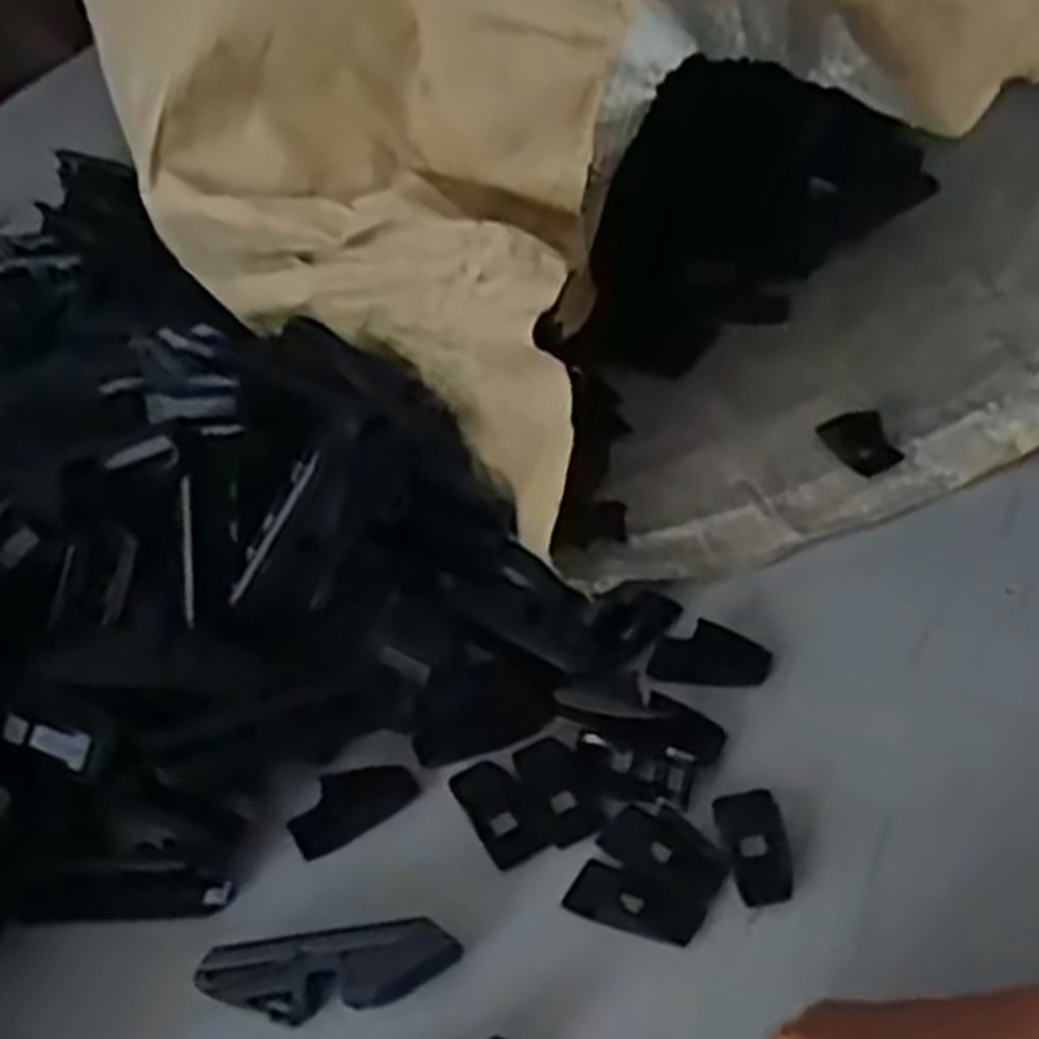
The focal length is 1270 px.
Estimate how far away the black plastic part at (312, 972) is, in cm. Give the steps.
Opposite edges: (197, 989), (461, 945)
Actual size: about 7.6 cm
Apparent size = sqrt((461 - 197)^2 + (989 - 945)^2) = 268 px
Distance = focal length * actual size / apparent size = 1270 * 7.6 / 268 = 36.0 cm
